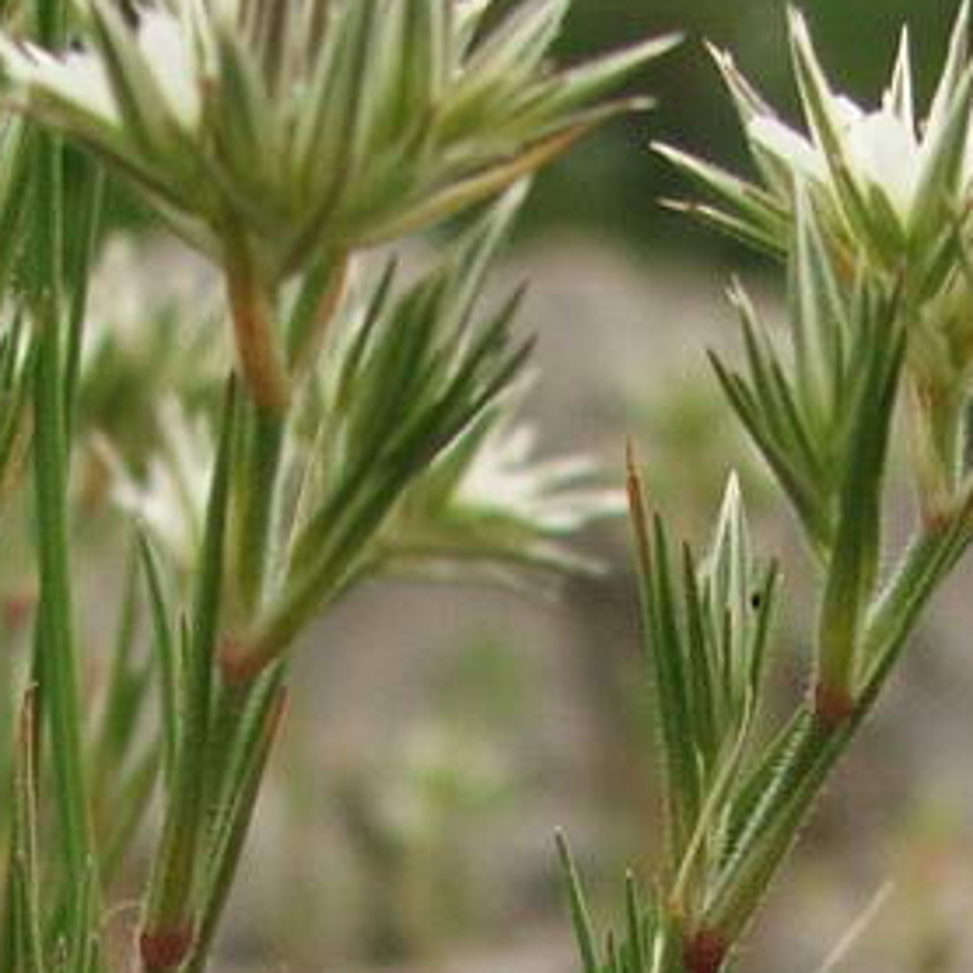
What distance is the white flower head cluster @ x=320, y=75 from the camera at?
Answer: 202 millimeters.
